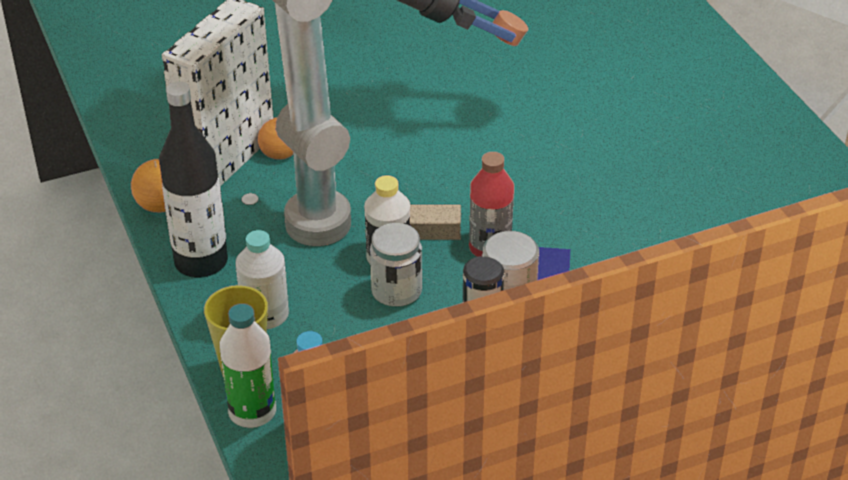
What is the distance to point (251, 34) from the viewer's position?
231.5 cm

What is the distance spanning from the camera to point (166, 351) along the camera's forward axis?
3.202m

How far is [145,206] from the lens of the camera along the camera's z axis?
2316mm

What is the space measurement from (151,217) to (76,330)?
982 mm

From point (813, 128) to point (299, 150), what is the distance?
82.8 centimetres

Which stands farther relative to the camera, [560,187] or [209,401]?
[560,187]

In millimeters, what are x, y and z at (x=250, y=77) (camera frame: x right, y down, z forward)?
(-253, -237, 2355)

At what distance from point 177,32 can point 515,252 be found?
85.0 cm

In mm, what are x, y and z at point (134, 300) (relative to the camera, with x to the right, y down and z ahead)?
(-594, 124, 3309)

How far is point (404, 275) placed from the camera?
2157mm

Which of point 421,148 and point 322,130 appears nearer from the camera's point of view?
point 322,130

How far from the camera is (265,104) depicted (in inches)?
95.29

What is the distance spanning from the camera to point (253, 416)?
2.029 metres

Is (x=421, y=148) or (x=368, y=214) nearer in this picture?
(x=368, y=214)

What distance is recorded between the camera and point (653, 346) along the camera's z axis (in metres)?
1.592

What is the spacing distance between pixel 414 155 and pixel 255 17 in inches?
12.75

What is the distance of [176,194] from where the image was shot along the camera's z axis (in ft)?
7.034

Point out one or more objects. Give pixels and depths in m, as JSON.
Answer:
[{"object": "bottle", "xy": [191, 191], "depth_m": 2.138}]
